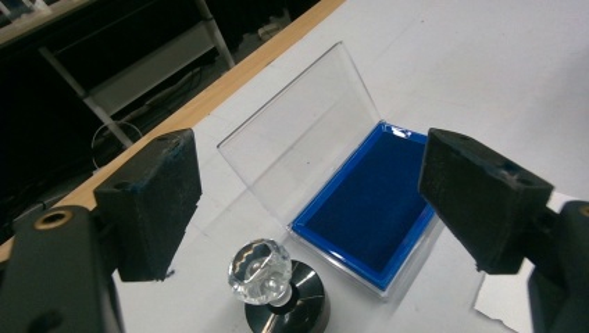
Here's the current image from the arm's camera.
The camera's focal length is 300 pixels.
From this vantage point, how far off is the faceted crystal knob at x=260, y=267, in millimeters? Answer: 153
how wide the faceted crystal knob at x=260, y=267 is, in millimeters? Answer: 32
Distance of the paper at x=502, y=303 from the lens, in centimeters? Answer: 17.6
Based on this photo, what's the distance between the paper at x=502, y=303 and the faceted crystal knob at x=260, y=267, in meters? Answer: 0.144
